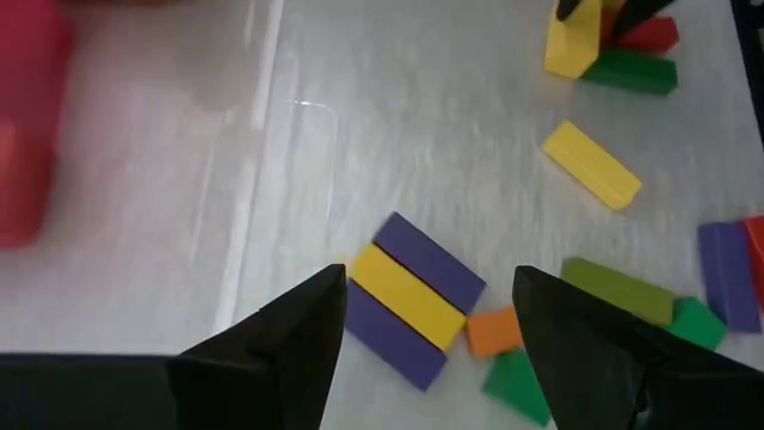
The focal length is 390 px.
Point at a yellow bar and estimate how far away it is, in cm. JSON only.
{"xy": [386, 280], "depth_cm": 23.5}
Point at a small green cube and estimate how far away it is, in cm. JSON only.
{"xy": [510, 386], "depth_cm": 21.3}
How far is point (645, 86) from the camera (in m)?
0.31
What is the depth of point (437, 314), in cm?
23.3
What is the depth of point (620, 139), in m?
0.30
